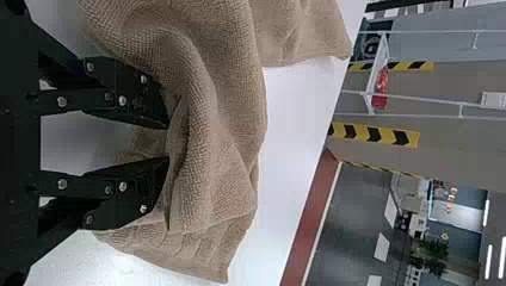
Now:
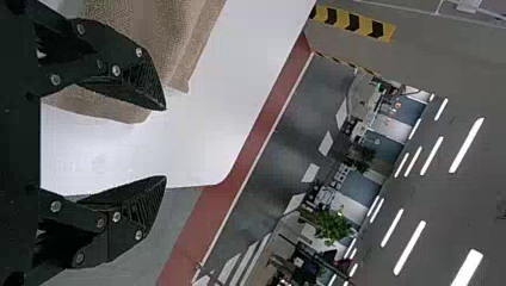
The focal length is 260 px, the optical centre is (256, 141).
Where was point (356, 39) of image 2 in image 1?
[381, 148]
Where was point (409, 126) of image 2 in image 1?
[479, 210]
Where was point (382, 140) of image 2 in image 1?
[450, 231]
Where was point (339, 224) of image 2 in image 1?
out of view
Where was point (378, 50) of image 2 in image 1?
[410, 156]
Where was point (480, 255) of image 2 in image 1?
out of view
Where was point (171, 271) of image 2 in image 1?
out of view
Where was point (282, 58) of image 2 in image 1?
[276, 276]
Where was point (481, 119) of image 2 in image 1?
out of view
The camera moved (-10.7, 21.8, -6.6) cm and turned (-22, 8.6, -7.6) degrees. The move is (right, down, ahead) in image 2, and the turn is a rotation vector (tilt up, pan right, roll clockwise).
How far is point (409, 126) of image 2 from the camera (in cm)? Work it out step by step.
Match in image 1: (479, 210)
Lens distortion: small
With the camera's turn undone = (479, 210) rotated by (22, -8.6, 7.6) degrees = (408, 129)
Shift in y = 129 - 126 = 3 px, too small to triangulate
Depth by eye ≈ 1179.8 cm
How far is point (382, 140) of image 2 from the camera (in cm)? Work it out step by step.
Match in image 1: (450, 231)
Lens distortion: small
With the camera's turn undone = (450, 231) rotated by (22, -8.6, 7.6) degrees = (380, 143)
Shift in y = 143 - 140 = 3 px, too small to triangulate
Depth by eye ≈ 1282.9 cm
